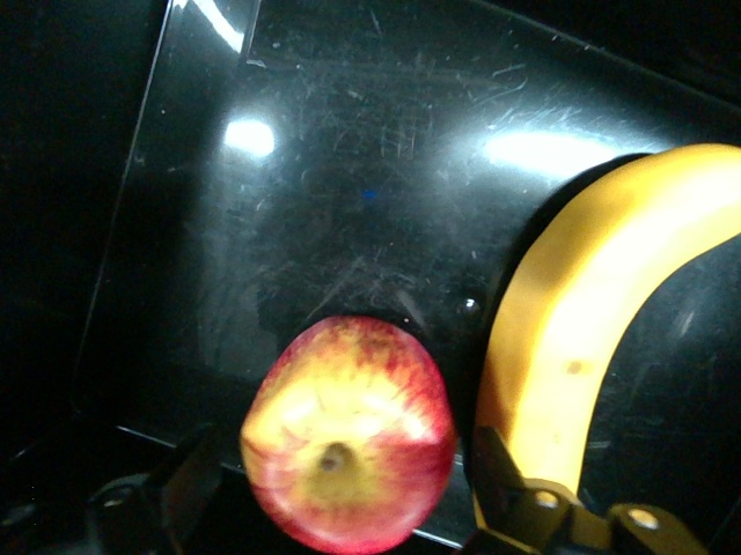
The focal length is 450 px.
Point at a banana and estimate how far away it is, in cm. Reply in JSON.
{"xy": [579, 337], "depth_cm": 14.5}
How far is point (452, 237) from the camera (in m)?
0.181
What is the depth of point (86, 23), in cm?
13.7
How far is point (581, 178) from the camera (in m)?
0.174
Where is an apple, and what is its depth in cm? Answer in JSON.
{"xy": [346, 435], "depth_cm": 13.1}
